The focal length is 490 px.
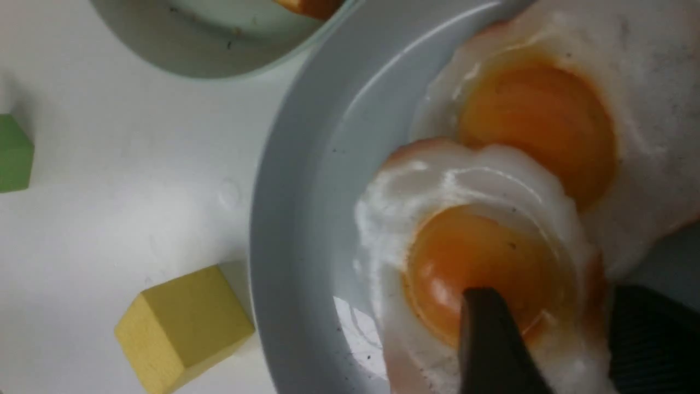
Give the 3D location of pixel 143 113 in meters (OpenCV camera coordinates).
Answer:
(-0.099, -0.043, 0.228)

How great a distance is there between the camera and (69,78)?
0.257 meters

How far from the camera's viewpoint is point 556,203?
10.8 centimetres

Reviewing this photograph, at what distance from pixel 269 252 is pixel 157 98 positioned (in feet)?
0.331

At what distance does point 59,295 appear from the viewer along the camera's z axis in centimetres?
31.1

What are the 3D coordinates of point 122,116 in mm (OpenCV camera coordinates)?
(-113, -43, 238)

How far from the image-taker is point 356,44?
14.2cm

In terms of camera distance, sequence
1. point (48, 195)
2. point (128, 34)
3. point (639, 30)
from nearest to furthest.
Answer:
point (639, 30) < point (128, 34) < point (48, 195)

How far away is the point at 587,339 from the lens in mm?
109

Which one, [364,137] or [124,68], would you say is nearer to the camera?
[364,137]

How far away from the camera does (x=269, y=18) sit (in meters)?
0.173

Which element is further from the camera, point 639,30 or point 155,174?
point 155,174

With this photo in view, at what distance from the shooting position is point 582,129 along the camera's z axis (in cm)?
10.7

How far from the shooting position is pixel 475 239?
115 millimetres

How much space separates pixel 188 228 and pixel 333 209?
0.090 meters

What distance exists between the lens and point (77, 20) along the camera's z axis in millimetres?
242

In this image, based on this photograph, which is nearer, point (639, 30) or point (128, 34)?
point (639, 30)

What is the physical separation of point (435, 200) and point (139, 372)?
5.80 inches

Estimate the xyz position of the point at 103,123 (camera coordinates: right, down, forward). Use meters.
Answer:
(-0.127, -0.041, 0.247)

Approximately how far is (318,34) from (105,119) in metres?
0.154

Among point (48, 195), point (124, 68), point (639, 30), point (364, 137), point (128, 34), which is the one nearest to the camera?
point (639, 30)

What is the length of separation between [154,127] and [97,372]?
0.171 metres

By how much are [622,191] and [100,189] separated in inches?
9.69
